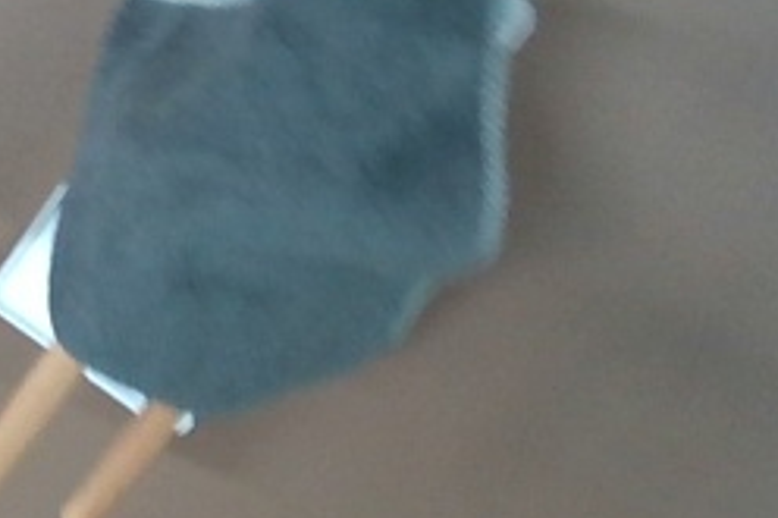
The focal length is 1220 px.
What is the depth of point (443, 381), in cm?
51.7
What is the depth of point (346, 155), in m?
0.349
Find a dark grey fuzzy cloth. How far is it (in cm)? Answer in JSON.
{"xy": [293, 145], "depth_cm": 35.0}
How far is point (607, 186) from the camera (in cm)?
48.2
